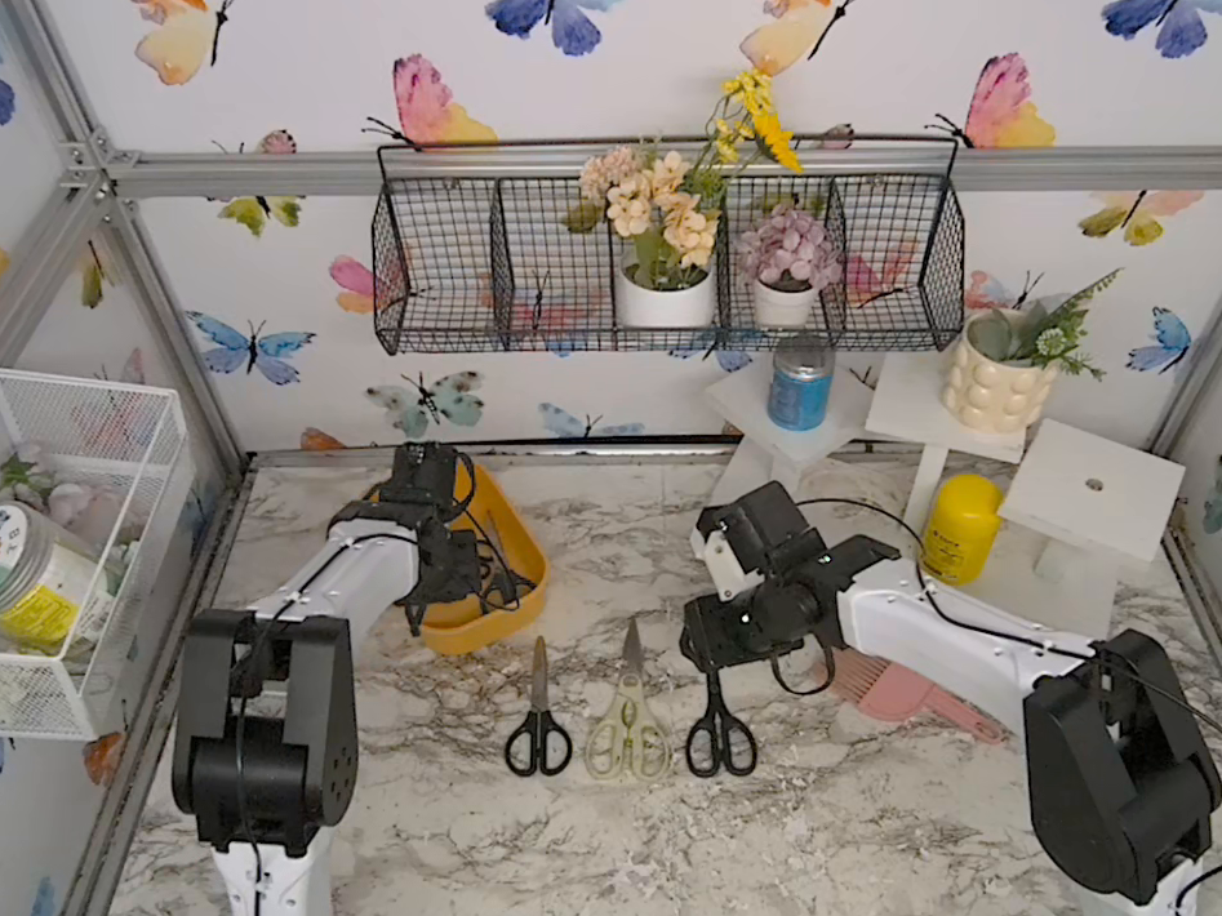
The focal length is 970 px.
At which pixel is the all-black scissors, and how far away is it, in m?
(715, 742), 0.983 m
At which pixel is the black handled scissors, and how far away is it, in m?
(542, 741), 0.983 m
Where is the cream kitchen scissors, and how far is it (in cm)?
(630, 734), 98.3 cm
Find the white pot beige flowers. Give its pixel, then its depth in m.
(667, 209), 0.821 m
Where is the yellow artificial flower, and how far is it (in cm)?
(756, 92), 83.5 cm
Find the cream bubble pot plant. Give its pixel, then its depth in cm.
(998, 383), 89.1 cm
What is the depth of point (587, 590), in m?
1.117
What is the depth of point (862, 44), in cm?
89.4
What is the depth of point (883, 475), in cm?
120.5
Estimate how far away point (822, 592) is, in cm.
70.5
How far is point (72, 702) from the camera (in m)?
0.644
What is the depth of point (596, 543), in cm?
115.1
